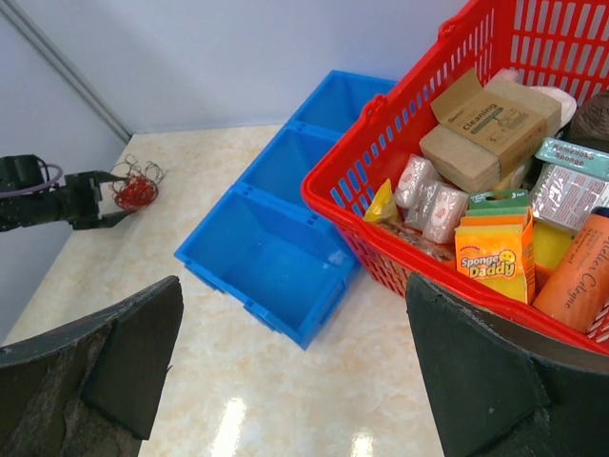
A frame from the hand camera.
(1) Tell me how wide the blue bin @ (x=278, y=259) is.
(a) 149mm (b) 277mm
Solution: (a) 149mm
(2) Sanity check: how long is the blue bin @ (x=278, y=259) really?
(a) 248mm (b) 58mm (c) 120mm
Solution: (a) 248mm
(3) Distance of the blue bin @ (x=278, y=259) relative to the red basket @ (x=553, y=40)?
(a) 2486mm (b) 522mm (c) 1139mm
Solution: (b) 522mm
